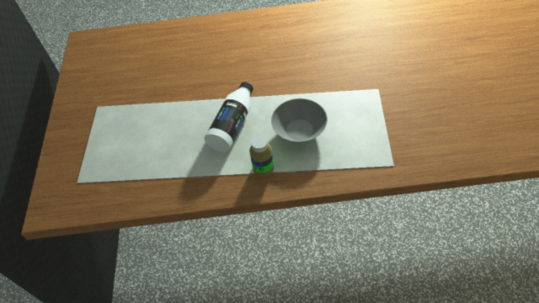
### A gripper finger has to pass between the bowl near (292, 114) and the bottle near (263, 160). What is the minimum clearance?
3.8 cm

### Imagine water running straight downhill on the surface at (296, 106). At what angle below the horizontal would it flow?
53°

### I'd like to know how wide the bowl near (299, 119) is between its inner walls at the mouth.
11.0 cm

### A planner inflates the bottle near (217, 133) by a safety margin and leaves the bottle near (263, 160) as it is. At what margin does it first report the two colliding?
5.2 cm

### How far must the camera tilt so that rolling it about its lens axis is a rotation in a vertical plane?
54°

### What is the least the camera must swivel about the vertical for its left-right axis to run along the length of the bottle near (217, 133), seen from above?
70°

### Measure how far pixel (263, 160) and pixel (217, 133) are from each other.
11.3 cm

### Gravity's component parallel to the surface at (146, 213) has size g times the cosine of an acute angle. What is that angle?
89°

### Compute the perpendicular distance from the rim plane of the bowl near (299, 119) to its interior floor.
3.5 cm

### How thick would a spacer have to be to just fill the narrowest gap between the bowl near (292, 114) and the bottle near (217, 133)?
5.7 cm

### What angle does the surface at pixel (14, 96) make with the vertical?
0°

